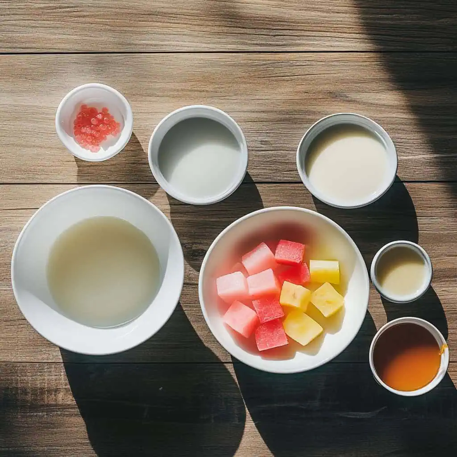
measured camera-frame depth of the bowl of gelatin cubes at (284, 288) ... 0.677 m
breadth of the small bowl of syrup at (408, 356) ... 0.075 m
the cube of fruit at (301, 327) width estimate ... 0.025 m
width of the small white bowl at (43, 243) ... 0.158 m
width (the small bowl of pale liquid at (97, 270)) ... 0.159 m
